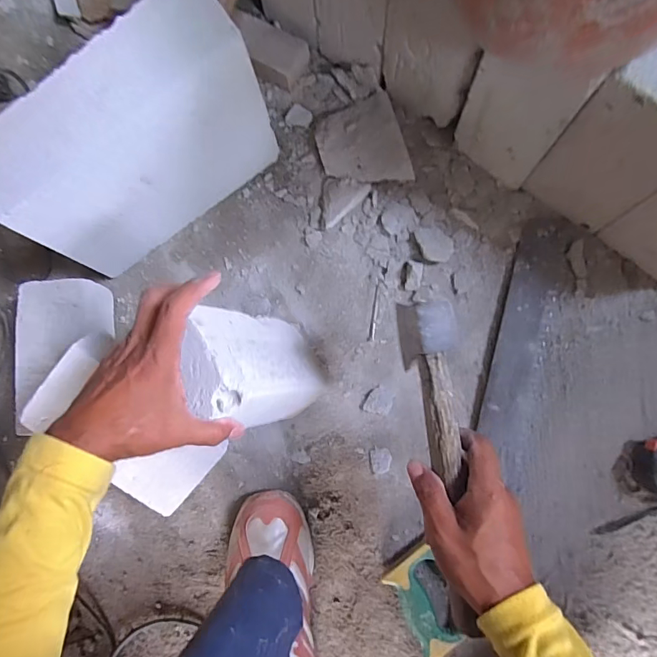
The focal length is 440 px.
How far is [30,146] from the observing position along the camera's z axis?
0.427 m

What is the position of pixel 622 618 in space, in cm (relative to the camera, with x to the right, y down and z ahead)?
(33.5, 33.7, 51.7)

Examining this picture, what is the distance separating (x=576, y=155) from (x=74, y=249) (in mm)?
552

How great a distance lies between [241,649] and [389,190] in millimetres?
526

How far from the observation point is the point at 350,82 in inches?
23.89

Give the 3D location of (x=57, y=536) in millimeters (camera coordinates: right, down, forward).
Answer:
(-191, 146, 274)

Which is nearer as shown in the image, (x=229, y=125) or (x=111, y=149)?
(x=111, y=149)

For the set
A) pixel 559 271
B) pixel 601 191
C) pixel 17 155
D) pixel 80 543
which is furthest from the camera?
pixel 559 271

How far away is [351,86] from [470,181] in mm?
194

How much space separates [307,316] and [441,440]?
261 millimetres

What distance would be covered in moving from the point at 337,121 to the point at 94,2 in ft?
1.299

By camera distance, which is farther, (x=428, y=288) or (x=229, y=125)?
(x=428, y=288)

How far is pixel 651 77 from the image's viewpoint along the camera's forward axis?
0.394m

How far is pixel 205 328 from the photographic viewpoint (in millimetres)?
380

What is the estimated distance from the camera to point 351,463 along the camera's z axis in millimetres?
555

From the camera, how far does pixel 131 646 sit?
53.3 cm

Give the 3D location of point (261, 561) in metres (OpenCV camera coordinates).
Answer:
(-0.064, 0.218, 0.383)

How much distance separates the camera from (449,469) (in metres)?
0.382

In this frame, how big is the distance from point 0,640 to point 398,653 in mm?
462

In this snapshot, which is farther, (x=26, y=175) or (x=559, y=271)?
(x=559, y=271)

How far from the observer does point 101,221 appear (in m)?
0.509

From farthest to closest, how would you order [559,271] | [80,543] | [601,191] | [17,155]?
[559,271] → [601,191] → [17,155] → [80,543]

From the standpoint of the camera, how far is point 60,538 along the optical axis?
27.6cm
